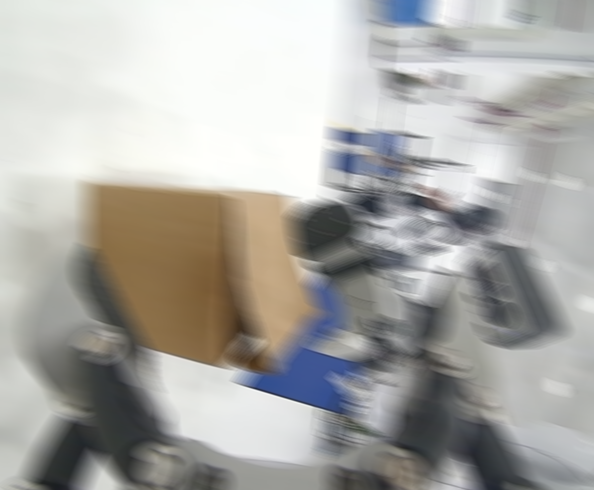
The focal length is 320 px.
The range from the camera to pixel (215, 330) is 14 cm.
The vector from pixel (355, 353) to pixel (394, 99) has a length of 714 cm.
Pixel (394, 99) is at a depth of 645 cm.
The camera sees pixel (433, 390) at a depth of 8 cm.
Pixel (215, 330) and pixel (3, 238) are 9 cm apart.
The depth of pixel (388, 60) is 557 cm.
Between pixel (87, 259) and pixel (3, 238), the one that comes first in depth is pixel (87, 259).
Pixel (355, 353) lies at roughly 22 cm from the camera.
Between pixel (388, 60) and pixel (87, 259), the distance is 651 cm.
